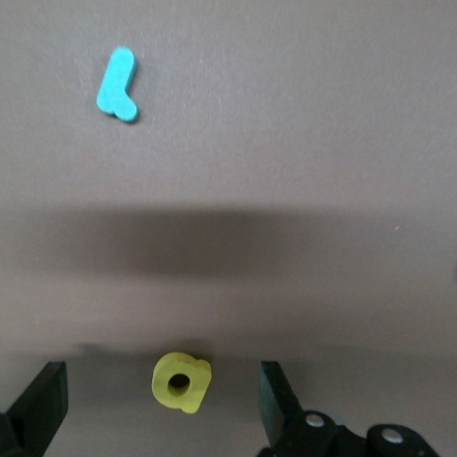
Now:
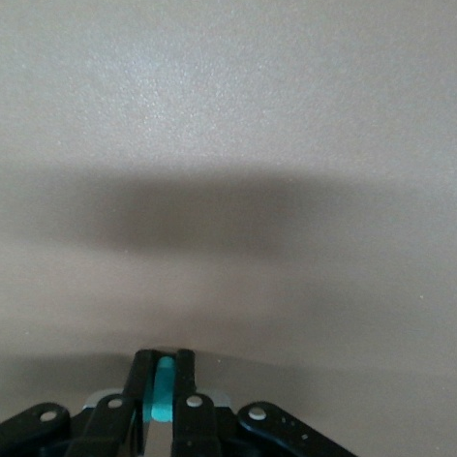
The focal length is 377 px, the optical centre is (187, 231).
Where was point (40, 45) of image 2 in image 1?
out of view
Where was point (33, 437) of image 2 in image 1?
on the gripper
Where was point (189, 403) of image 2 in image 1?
on the gripper
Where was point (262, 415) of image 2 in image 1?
on the gripper
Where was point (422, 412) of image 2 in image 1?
[411, 100]
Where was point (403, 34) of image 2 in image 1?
out of view
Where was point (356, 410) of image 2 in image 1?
[346, 103]
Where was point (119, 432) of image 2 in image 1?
on the gripper
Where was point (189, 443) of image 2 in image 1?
on the gripper
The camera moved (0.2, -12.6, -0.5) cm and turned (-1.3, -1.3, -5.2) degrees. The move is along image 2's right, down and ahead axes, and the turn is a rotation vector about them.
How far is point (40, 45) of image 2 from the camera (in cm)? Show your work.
In image 1: out of view, so can't triangulate
Depth ≈ 13.1 cm
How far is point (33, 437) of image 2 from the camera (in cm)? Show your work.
In image 1: it moves with the camera, so can't triangulate
Depth ≈ 10.0 cm
